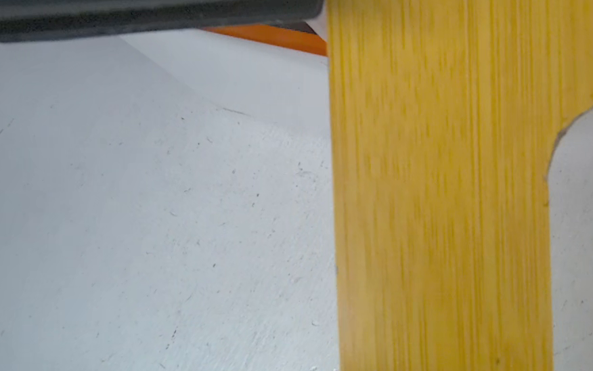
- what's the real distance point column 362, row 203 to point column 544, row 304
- Approx. 1.7 in.
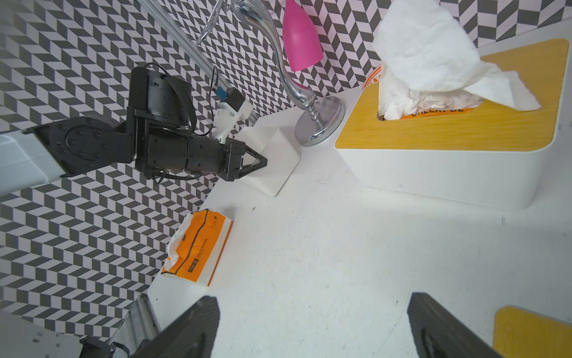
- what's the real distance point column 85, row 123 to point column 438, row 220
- Approx. 17.3 in.
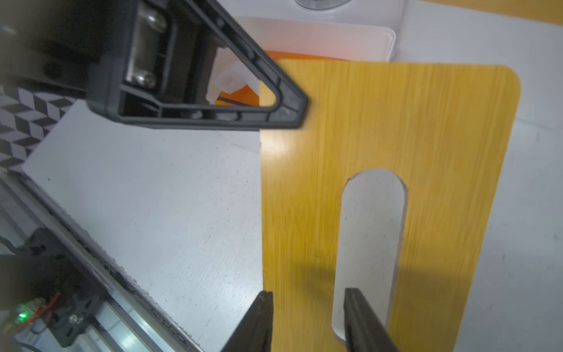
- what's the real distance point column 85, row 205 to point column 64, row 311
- Approx. 6.2 in.
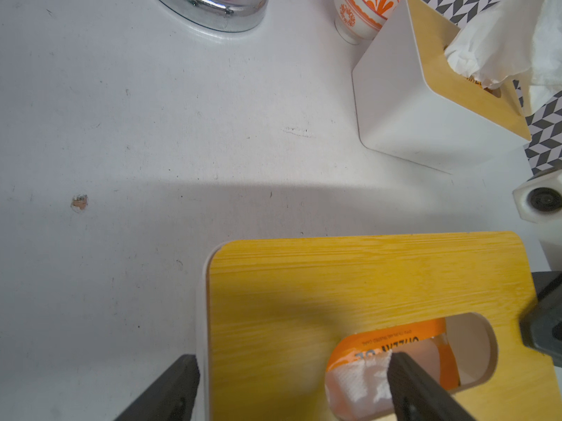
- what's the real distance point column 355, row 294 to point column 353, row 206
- Approx. 6.9 in.
